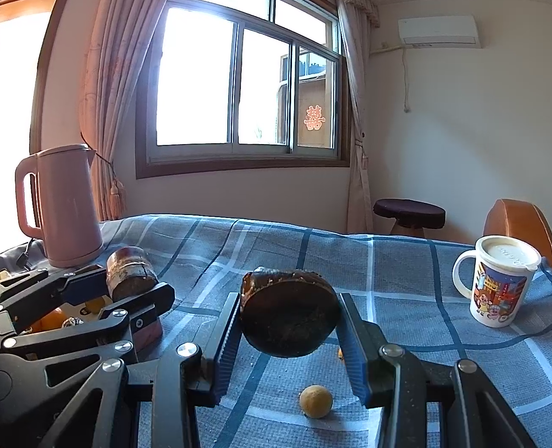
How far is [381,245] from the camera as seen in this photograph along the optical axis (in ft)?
1.236

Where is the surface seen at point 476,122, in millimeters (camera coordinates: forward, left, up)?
(1631, -1709, 901)

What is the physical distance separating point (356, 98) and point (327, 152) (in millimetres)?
586

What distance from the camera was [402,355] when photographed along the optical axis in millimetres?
67

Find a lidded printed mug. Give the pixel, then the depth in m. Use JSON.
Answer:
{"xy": [499, 284], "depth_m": 0.212}

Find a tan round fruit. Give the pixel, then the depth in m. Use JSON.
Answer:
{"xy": [316, 401], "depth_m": 0.154}

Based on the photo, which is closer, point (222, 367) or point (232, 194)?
point (222, 367)

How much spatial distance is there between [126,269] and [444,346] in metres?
0.299

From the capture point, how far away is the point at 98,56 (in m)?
0.751

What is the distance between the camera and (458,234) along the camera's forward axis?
6.369ft

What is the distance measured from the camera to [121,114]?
899mm

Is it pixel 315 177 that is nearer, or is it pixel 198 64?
pixel 198 64

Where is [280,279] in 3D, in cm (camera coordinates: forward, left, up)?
(9.9, -0.2, -2.1)

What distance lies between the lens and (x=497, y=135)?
1.514 m

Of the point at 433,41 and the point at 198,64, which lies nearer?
the point at 198,64

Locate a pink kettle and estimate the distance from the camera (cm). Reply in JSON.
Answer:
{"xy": [65, 207], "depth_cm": 37.9}

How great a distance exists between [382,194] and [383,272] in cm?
230.1

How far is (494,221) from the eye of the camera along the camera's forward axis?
1111 mm

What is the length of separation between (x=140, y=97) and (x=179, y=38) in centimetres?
47.4

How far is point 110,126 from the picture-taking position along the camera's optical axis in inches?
34.80
